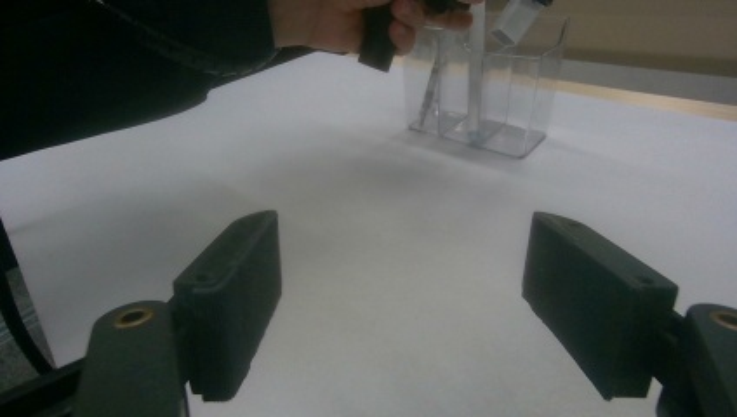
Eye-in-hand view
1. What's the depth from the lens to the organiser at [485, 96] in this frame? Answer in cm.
About 31.4 centimeters
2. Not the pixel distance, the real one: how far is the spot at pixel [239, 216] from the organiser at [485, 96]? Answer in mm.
About 224 millimeters
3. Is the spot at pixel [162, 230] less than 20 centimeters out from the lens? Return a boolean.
False
